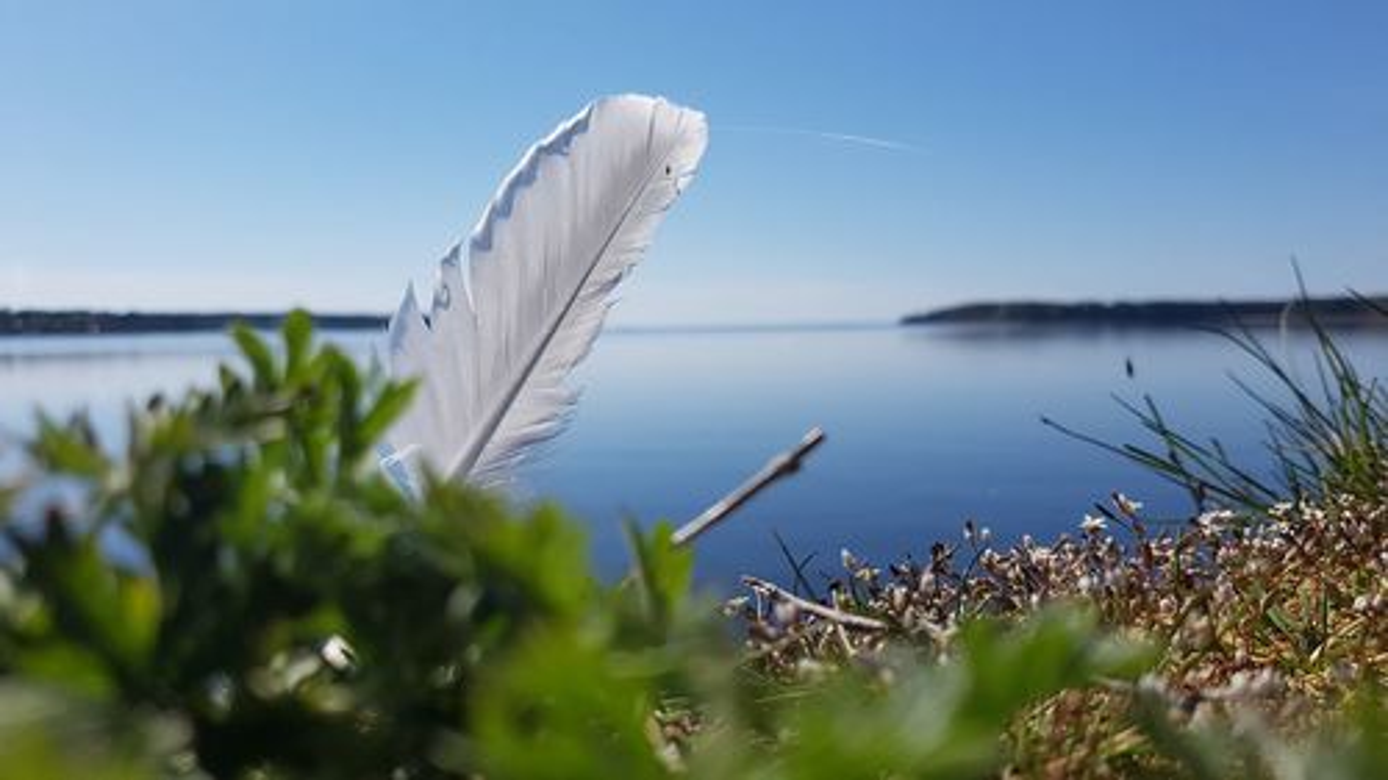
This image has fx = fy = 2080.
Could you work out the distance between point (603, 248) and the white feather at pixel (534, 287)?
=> about 1.2 inches
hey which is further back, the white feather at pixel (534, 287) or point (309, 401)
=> the white feather at pixel (534, 287)
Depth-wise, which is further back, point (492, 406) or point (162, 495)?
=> point (492, 406)
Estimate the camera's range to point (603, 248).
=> about 21.1 inches
